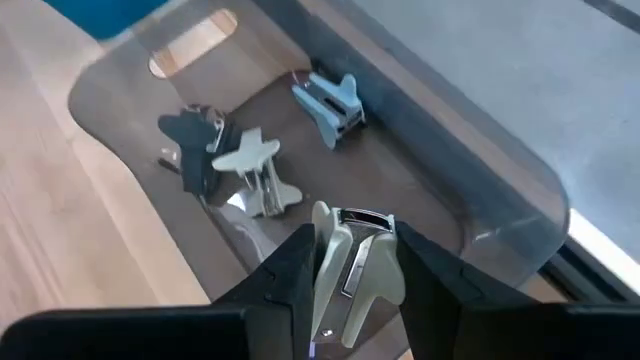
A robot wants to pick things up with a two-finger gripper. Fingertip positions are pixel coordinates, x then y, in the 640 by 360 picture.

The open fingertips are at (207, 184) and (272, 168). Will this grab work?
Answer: No

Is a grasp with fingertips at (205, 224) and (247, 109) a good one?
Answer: Yes

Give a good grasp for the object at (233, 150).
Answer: [[233, 207], [234, 111]]

